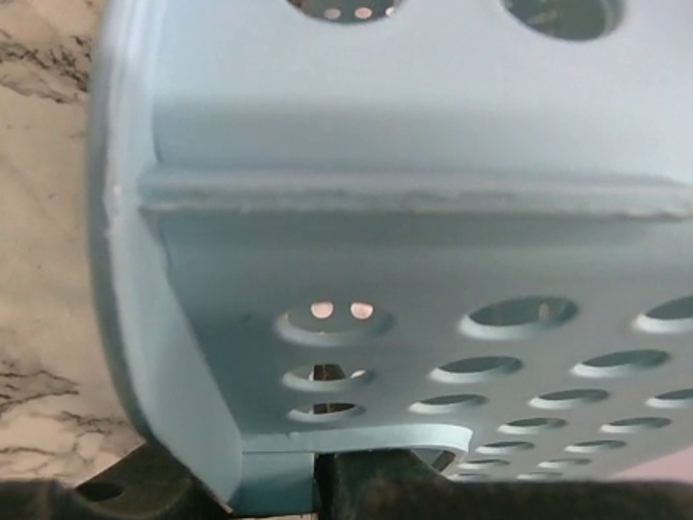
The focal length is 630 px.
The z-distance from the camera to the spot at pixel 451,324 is 2.5 inches.
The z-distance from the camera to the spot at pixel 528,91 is 2.1 inches.
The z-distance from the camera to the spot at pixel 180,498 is 2.7 inches.
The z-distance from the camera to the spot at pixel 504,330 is 2.7 inches.
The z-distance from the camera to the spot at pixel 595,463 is 5.1 inches.
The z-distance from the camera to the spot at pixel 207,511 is 2.8 inches.
